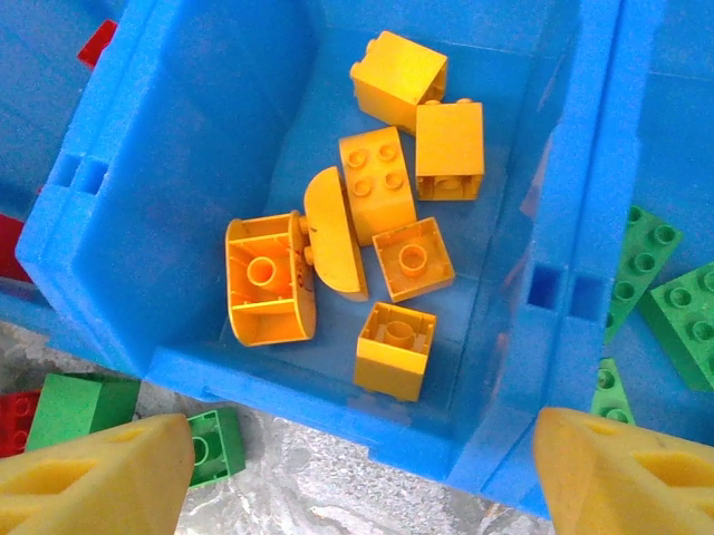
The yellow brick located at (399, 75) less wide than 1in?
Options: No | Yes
No
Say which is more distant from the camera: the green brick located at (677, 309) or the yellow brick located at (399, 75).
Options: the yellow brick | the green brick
the yellow brick
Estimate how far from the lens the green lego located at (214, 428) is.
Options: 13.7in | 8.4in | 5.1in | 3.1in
8.4in
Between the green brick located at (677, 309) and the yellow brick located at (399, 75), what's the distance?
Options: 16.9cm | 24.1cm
16.9cm
